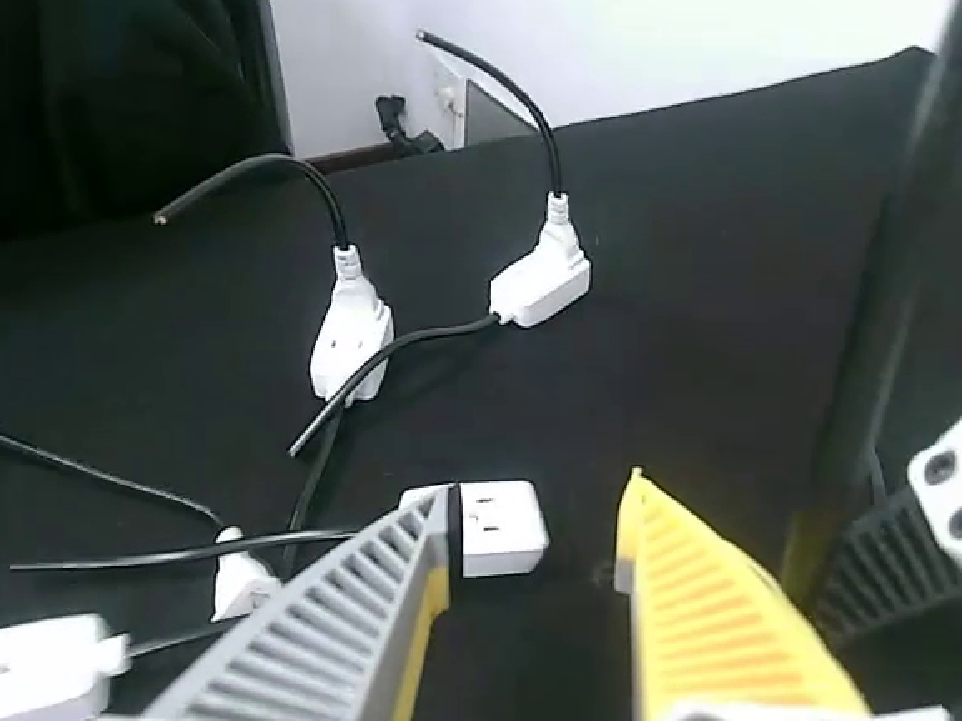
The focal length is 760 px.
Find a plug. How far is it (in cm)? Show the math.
Location: (540, 285)
Edge pixels: (528, 255), (585, 293)
Size in pixels = √((585 − 528)² + (293 − 255)²) = 69 px
True size ≈ 3.6 cm
Depth = focal length × true size ÷ size in pixels = 760 × 3.6 ÷ 69 = 39.7 cm
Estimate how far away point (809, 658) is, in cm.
8.5
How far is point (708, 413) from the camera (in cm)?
34.4
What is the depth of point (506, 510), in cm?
27.4
